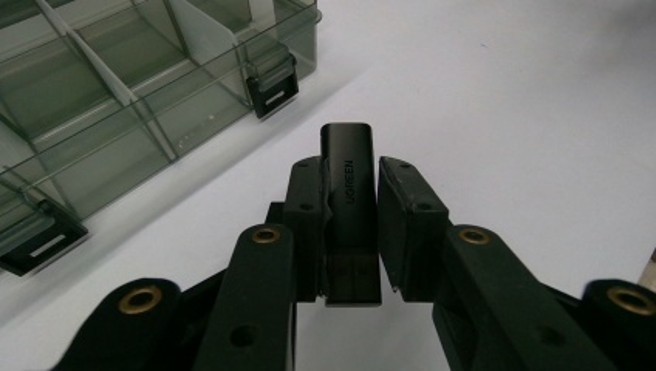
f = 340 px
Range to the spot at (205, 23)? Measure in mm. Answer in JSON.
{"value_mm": 159}
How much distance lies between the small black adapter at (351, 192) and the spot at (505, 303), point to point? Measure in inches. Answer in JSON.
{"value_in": 2.0}
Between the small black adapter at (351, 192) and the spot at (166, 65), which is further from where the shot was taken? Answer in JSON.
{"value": "spot at (166, 65)"}
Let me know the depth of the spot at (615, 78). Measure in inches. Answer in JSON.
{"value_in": 7.7}
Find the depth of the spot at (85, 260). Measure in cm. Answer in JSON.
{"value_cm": 13.7}
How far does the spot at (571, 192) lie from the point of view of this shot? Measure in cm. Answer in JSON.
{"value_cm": 15.4}
